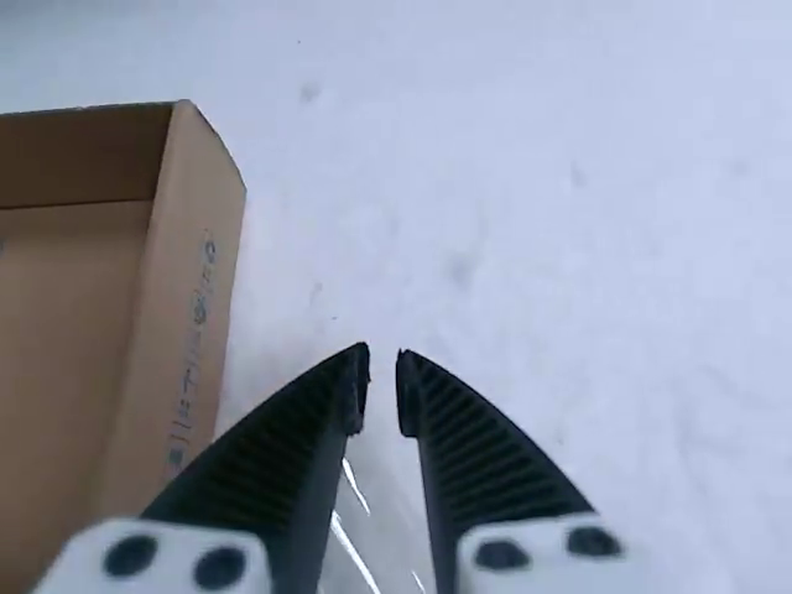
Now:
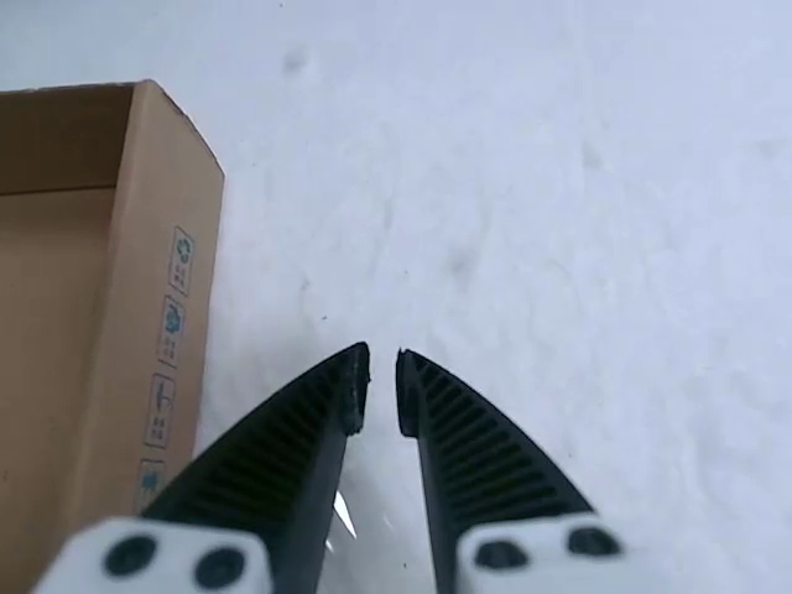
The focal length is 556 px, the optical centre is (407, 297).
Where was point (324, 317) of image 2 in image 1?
[334, 317]
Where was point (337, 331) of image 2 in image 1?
[345, 330]
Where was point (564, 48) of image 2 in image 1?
[557, 71]
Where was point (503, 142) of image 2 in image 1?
[499, 158]
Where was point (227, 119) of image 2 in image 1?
[246, 138]
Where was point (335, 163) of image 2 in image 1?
[345, 178]
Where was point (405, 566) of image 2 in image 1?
[405, 542]
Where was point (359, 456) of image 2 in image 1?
[364, 443]
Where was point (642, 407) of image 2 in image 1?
[624, 399]
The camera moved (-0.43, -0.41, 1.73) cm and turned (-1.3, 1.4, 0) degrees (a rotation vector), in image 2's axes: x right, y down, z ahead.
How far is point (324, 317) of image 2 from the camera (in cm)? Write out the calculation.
In image 1: (334, 317)
Lens distortion: small
Without the rotation = (334, 317) rotated by (1.3, -1.4, 0) degrees = (320, 304)
Parallax in y = 304 - 317 = -13 px
Pixels from centre = 304 - 297 = 7 px
Depth = (focal length · move down - pixels from centre · move ahead) / parallax = (556 · (-0.41) - 7 · 1.73) / (-13) = (-227.96 - 12.11) / (-13) = -240.07 / (-13) = 18.5 cm
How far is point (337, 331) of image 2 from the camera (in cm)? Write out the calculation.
In image 1: (345, 330)
Lens distortion: small
Without the rotation = (345, 330) rotated by (1.3, -1.4, 0) degrees = (331, 317)
Parallax in y = 317 - 331 = -14 px
Pixels from centre = 317 - 297 = 20 px
Depth = (focal length · move down - pixels from centre · move ahead) / parallax = (556 · (-0.41) - 20 · 1.73) / (-14) = (-227.96 - 34.6) / (-14) = -262.56 / (-14) = 18.8 cm
